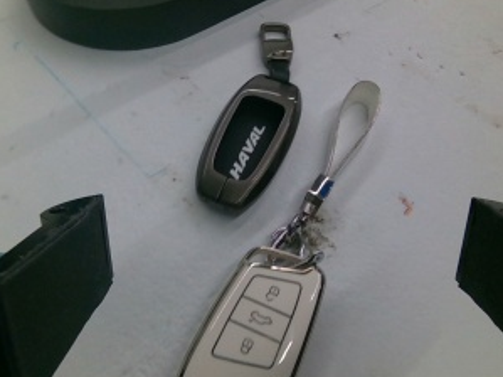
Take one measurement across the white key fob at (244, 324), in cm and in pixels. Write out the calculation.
Real span ≈ 3.8 cm
Edge pixels: (210, 312), (303, 347)
Span in the image = sqrt((303 - 210)^2 + (347 - 312)^2) = 99 px
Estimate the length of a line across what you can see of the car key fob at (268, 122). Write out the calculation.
Real span ≈ 3.9 cm
Edge pixels: (228, 103), (294, 135)
Span in the image = sqrt((294 - 228)^2 + (135 - 103)^2) = 73 px
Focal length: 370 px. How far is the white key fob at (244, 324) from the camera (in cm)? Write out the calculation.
Distance from the camera = focal length * real span / span in the image = 370 * 3.8 / 99 = 14.2 cm
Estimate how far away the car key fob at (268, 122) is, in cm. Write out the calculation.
Distance from the camera = focal length * real span / span in the image = 370 * 3.9 / 73 = 19.8 cm
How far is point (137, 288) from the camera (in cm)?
16.3
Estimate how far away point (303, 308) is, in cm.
14.4
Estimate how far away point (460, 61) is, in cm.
25.3
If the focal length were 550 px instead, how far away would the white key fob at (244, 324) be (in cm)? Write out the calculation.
Distance from the camera = focal length * real span / span in the image = 550 * 3.8 / 99 = 21.1 cm
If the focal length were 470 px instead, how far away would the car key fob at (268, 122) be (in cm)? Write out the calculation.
Distance from the camera = focal length * real span / span in the image = 470 * 3.9 / 73 = 25.1 cm
